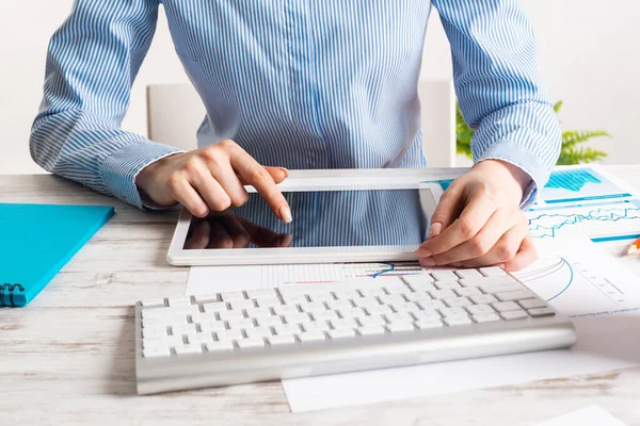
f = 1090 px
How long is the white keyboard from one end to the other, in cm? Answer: 27.0
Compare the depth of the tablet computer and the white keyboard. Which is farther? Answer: tablet computer
